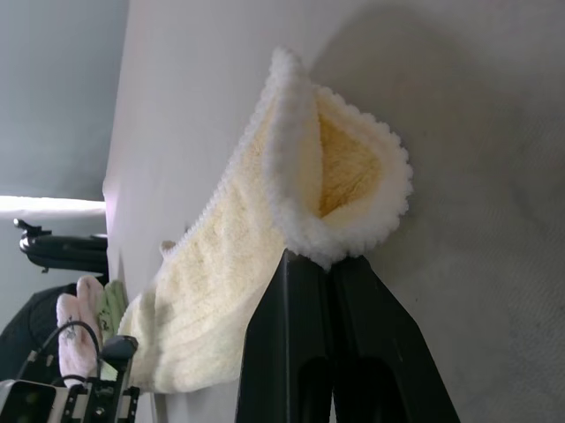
Q: Which has the larger depth value, the spot at pixel <357, 175> or the spot at pixel <160, 404>?
A: spot at pixel <160, 404>
Q: Is the separation between the spot at pixel <449, 130> and the camera under 160mm? True or false?
A: true
Q: Depth reading at the spot at pixel <490, 395>? Measure in mm. Just the number.
A: 86
